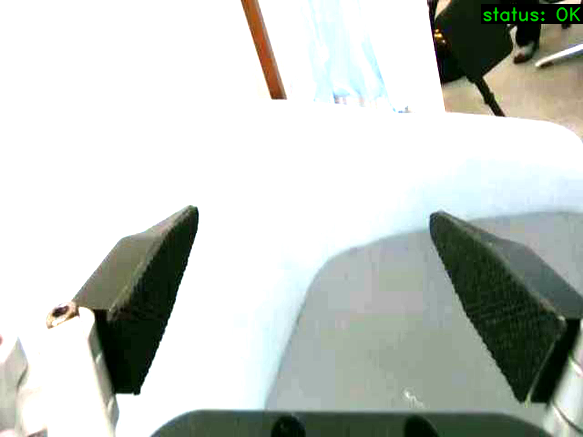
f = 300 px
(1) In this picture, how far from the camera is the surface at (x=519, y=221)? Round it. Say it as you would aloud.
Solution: fifty-six centimetres
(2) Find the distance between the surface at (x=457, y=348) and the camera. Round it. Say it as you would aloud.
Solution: fifty centimetres
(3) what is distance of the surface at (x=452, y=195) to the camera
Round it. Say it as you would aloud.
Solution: sixty centimetres
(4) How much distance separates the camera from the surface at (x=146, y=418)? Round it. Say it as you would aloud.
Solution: forty centimetres
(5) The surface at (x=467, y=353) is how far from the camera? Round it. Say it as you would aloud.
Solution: forty-eight centimetres
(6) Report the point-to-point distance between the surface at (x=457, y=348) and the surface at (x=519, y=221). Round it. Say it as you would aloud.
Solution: twenty-four centimetres
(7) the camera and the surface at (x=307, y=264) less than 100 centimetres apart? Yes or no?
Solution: yes
